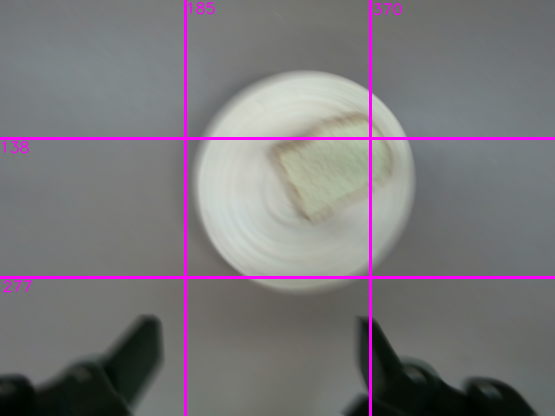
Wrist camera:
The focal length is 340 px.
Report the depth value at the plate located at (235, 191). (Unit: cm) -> I'd say 46.7 centimetres.
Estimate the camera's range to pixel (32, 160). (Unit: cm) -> Pixel (32, 160) sits about 43.7 centimetres away.
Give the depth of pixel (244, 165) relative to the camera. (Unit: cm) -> I'd say 46.1 centimetres.
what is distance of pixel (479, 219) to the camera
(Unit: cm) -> Its depth is about 55.9 centimetres.
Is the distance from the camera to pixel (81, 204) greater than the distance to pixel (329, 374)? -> no
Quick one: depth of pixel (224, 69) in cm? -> I'd estimate 44.3 centimetres.
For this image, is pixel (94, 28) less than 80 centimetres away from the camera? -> yes
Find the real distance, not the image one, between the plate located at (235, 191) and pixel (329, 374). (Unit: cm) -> 37.7 centimetres
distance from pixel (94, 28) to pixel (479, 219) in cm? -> Looks like 62.8 centimetres.
